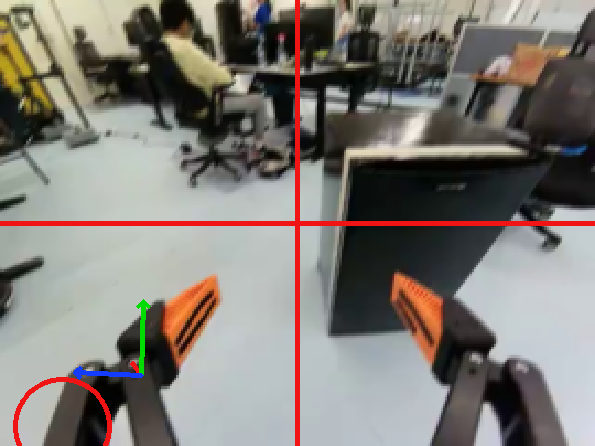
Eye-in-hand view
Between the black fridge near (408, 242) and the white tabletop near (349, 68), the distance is two hundred three centimetres.
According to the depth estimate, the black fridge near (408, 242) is sixty-one centimetres from the camera.
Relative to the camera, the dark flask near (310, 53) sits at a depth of one hundred seventy-nine centimetres.
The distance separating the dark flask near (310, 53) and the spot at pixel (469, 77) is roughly two hundred eight centimetres.
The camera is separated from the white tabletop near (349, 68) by one hundred ninety-seven centimetres.
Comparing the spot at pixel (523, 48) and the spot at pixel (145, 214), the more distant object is the spot at pixel (523, 48).
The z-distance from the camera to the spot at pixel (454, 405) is nine centimetres.
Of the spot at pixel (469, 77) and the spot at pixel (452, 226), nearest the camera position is the spot at pixel (452, 226).
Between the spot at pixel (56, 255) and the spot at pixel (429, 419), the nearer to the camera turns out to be the spot at pixel (429, 419).
